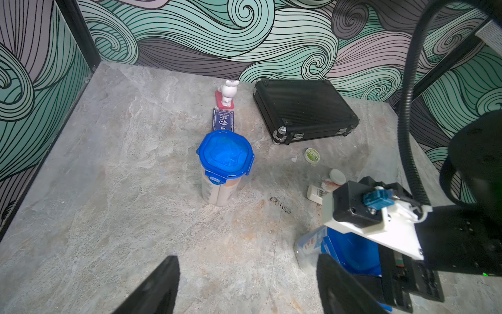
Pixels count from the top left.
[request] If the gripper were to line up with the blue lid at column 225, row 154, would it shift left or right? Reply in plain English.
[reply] To bring the tool in line with the blue lid at column 225, row 154, nudge it left.
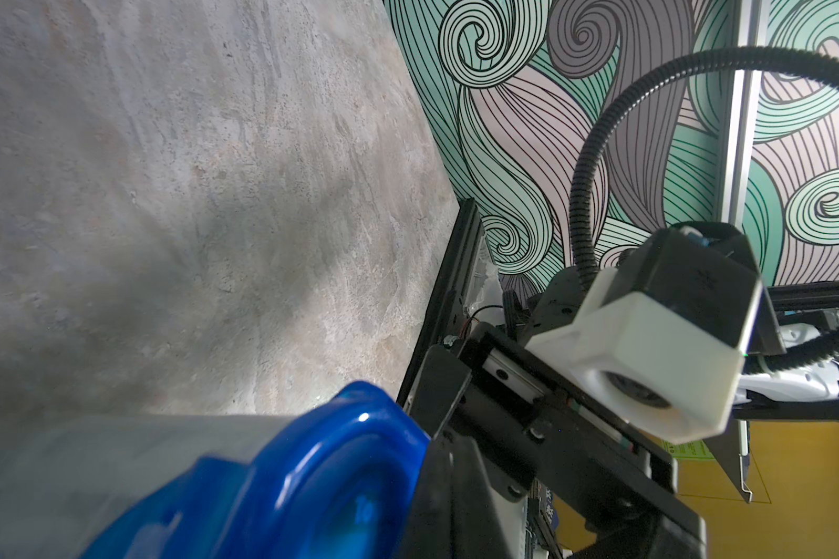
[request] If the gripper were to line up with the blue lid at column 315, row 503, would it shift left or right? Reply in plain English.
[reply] To bring the tool in line with the blue lid at column 315, row 503, nudge it left.
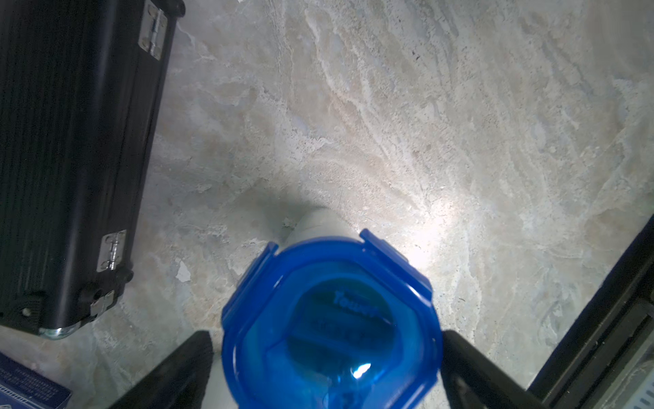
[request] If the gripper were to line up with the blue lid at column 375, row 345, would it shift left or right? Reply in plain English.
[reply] To bring the tool in line with the blue lid at column 375, row 345, nudge it right.
